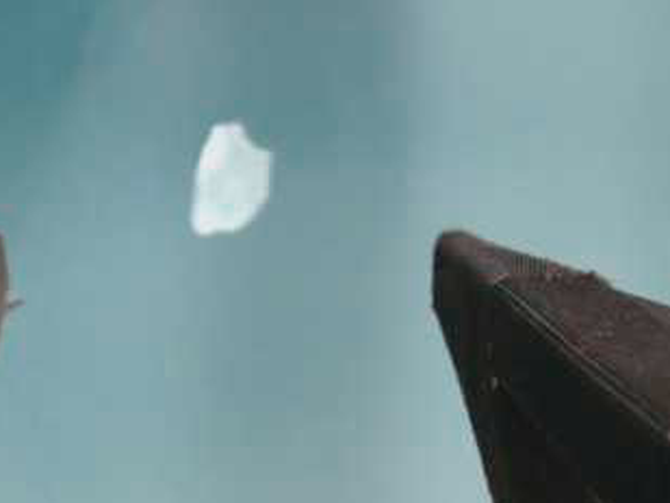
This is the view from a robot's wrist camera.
Camera distance of pixel (x=508, y=276)?
(A) 68 millimeters
(B) 32 millimeters
(C) 142 millimeters
(D) 15 millimeters
Answer: (C) 142 millimeters
Depth reading at pixel (x=233, y=421)?
(A) 109 millimeters
(B) 226 millimeters
Answer: (B) 226 millimeters
How far is pixel (x=302, y=29) from me, looking through this camera?
(A) 225 millimeters
(B) 962 millimeters
(C) 109 millimeters
(D) 466 millimeters
Answer: (A) 225 millimeters
how far away is pixel (x=536, y=159) from the camera in this shot
(A) 487 millimeters
(B) 231 millimeters
(C) 109 millimeters
(D) 1030 millimeters
Answer: (B) 231 millimeters
